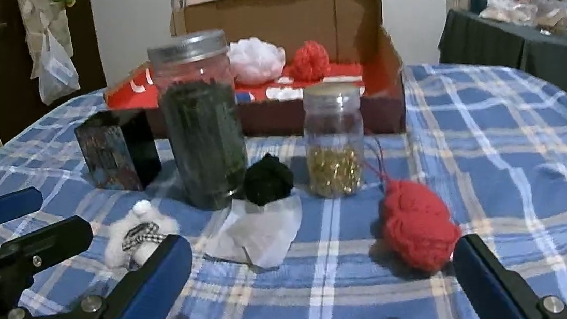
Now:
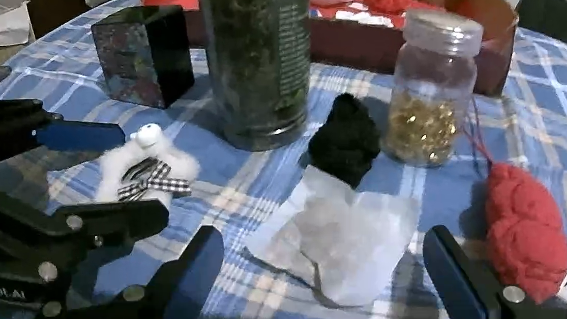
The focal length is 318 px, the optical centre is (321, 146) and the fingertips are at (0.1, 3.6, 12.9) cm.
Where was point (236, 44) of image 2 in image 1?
[189, 136]
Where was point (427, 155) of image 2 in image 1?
[341, 189]
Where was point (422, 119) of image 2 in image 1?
[331, 164]
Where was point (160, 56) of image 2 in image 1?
[132, 149]
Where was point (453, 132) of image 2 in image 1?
[357, 168]
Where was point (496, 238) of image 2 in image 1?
[389, 231]
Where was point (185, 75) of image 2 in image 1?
[153, 162]
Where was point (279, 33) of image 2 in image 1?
[218, 123]
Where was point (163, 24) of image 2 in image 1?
[132, 123]
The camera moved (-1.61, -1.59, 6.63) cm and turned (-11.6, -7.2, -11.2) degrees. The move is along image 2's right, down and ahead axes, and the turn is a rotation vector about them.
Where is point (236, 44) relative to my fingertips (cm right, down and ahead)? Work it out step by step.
Same point in image 1: (189, 136)
Lens distortion: small
Corrected for the turn = (189, 136) rotated by (11.6, 7.2, 11.2) degrees = (241, 51)
Parallax in y = 51 − 44 = 7 px, too small to triangulate
Depth by eye ≈ 14.1 cm
Right of the camera ≈ -4.0 cm
Down from the camera ≈ -4.8 cm
Offset = (right, down, depth) − fingertips = (-4.0, -4.8, 14.1) − (0.1, 3.6, 12.9) = (-4.1, -8.4, 1.2) cm
Between the fingers? no
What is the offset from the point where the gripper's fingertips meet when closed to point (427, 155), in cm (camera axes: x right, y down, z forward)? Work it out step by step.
Same point in image 1: (341, 189)
Lens distortion: too large to triangulate
Depth by eye ≈ 16.8 cm
Right of the camera ≈ 5.8 cm
Down from the camera ≈ 0.5 cm
Offset = (right, down, depth) − fingertips = (5.8, 0.5, 16.8) − (0.1, 3.6, 12.9) = (5.7, -3.1, 3.9) cm
Between the fingers? no
